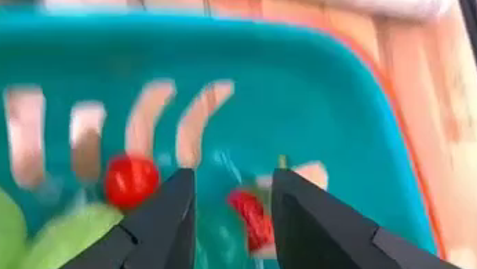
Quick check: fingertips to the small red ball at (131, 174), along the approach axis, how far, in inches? 3.2 in more.
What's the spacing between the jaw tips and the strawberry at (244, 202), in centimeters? Estimated at 9.9 cm.
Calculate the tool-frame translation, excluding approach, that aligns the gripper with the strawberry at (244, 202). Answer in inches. The in-plane displacement from the gripper axis to the strawberry at (244, 202) amounts to 0.4 in to the right and 2.1 in down.
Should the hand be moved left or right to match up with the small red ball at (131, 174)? Left for the small red ball at (131, 174).
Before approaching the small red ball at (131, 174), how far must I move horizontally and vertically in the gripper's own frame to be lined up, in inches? Go 1.6 in to the left and 1.5 in down.
